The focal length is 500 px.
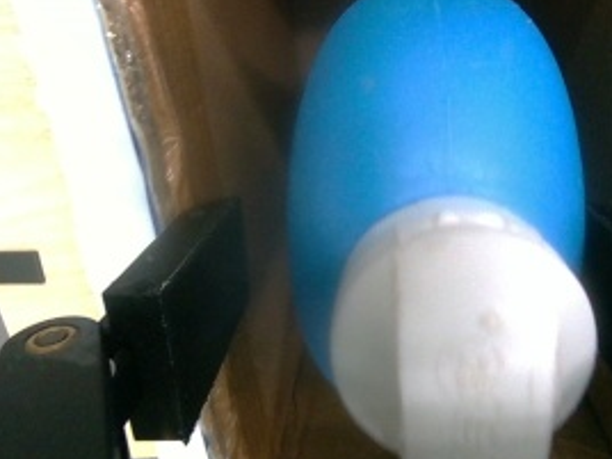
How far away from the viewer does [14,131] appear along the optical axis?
0.284m

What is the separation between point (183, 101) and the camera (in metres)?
0.097

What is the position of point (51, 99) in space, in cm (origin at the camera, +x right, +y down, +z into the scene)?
(-12.9, -6.7, 26.4)

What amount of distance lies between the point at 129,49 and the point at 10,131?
24.3cm

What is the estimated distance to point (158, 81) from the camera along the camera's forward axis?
0.284 ft

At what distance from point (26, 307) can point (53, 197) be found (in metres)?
0.079

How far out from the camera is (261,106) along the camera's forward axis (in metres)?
0.157

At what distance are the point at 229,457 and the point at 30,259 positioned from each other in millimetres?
248

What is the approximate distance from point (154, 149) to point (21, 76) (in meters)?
0.229

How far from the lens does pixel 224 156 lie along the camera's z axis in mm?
115

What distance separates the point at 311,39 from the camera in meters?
0.229

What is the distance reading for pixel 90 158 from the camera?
10.69 inches

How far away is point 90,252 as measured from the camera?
0.289m

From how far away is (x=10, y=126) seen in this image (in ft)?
0.929

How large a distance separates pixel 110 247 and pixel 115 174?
42mm

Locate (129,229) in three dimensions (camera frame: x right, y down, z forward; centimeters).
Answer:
(-9.5, 0.0, 28.0)

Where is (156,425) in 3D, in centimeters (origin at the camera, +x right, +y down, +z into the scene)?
(-2.1, 2.8, 7.5)

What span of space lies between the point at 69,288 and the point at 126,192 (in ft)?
0.268
